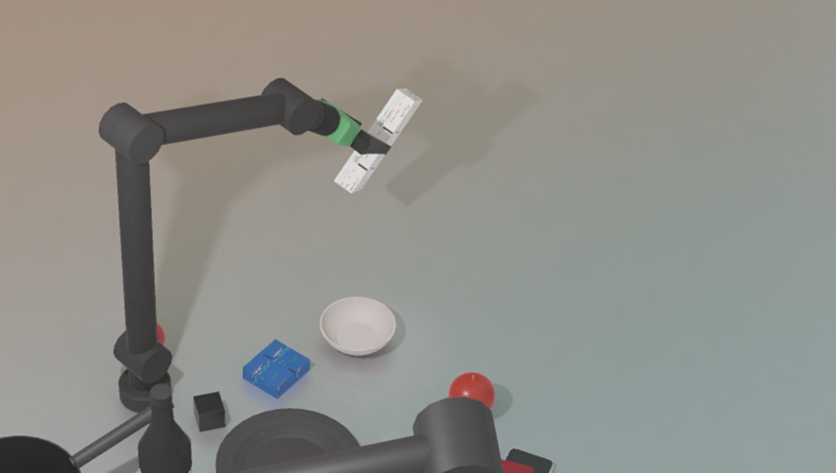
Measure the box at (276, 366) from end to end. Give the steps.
True size ≈ 8.6 cm
Edge pixels: (256, 385), (295, 351)
Size in pixels = √((295 − 256)² + (385 − 351)²) = 52 px
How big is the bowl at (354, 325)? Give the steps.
True size ≈ 12.1 cm
Edge pixels: (320, 325), (394, 325)
Size in pixels = 394 − 320 = 74 px
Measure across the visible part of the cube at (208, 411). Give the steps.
True size ≈ 5.5 cm
Edge pixels: (206, 394), (212, 429)
Size in pixels = √((212 − 206)² + (429 − 394)²) = 36 px
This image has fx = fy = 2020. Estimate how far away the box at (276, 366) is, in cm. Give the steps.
Depth = focal length × true size / size in pixels = 2020 × 8.6 / 52 = 334.1 cm
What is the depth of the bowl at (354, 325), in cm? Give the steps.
Depth = focal length × true size / size in pixels = 2020 × 12.1 / 74 = 330.3 cm
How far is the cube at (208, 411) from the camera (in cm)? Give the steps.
Depth = focal length × true size / size in pixels = 2020 × 5.5 / 36 = 308.6 cm
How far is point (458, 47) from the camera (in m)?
3.902
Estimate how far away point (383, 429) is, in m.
3.171
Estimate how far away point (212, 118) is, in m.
2.909
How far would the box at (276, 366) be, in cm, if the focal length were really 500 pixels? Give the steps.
Depth = focal length × true size / size in pixels = 500 × 8.6 / 52 = 82.7 cm
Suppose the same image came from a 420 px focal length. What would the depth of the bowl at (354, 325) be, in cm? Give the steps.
Depth = focal length × true size / size in pixels = 420 × 12.1 / 74 = 68.7 cm
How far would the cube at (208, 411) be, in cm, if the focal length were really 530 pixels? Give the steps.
Depth = focal length × true size / size in pixels = 530 × 5.5 / 36 = 81.0 cm
